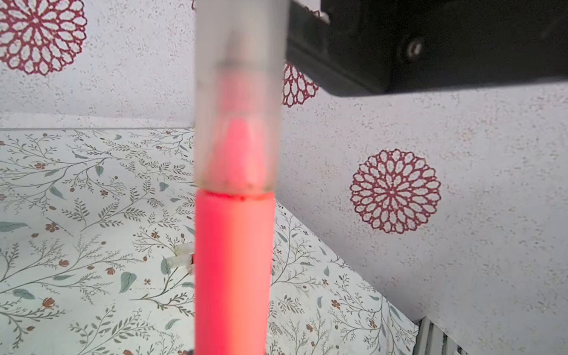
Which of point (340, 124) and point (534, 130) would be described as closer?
point (534, 130)

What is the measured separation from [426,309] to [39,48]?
0.888 m

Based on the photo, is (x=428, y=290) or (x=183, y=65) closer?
(x=428, y=290)

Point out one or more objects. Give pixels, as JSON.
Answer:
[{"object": "translucent cap", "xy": [240, 80]}]

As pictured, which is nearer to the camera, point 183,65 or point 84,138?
point 84,138

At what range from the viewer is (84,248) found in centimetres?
33.8

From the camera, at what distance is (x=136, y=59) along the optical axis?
60.3 cm

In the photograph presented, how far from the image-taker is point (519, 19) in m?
0.074

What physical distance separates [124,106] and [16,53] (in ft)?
0.758

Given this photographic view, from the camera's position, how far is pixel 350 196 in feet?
2.312

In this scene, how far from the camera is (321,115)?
71.5 centimetres

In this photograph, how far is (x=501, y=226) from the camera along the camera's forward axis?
59.1cm

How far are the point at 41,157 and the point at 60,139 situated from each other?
7.0 centimetres

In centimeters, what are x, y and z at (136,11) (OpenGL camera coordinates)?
(-29.8, 31.1, -55.4)

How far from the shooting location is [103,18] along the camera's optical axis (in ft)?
1.669

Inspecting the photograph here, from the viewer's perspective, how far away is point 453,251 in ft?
2.057

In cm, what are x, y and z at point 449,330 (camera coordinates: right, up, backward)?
(33.0, -29.7, -64.4)

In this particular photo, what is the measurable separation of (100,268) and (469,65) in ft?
1.310
